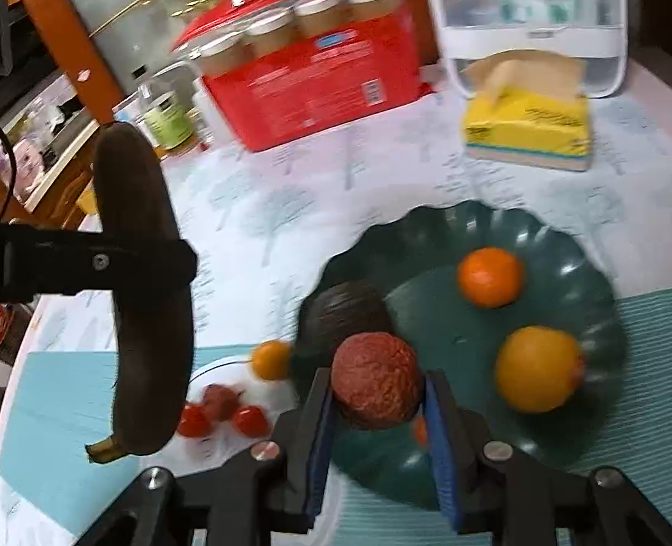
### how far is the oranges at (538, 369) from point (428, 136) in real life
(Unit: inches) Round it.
13

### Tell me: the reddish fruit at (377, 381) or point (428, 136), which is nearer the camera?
reddish fruit at (377, 381)

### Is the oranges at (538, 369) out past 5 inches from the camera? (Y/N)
Y

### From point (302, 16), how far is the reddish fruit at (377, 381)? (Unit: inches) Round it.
18

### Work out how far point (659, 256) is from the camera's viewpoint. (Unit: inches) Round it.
9

